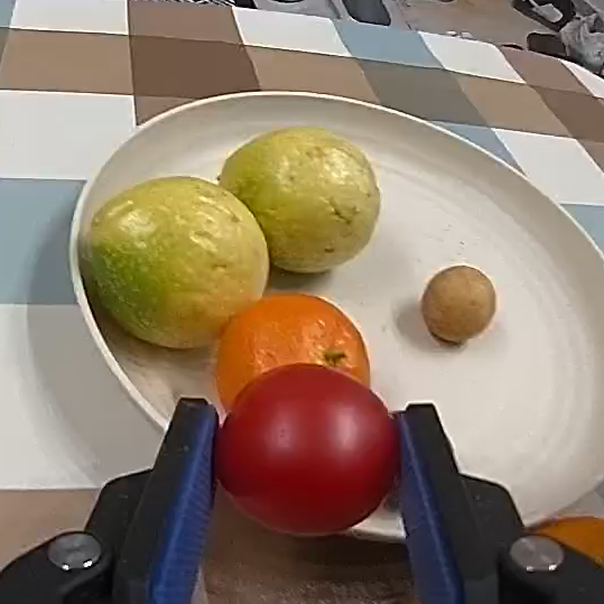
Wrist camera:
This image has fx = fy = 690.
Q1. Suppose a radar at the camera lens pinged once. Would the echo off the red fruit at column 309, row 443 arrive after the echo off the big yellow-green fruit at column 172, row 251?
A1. no

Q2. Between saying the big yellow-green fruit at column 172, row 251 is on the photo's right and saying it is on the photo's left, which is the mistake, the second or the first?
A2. the first

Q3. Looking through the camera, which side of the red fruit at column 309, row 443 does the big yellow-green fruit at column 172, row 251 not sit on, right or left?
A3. right

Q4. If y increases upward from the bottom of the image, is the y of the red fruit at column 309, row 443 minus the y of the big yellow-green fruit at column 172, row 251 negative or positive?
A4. negative

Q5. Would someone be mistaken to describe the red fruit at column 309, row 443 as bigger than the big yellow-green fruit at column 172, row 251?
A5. yes

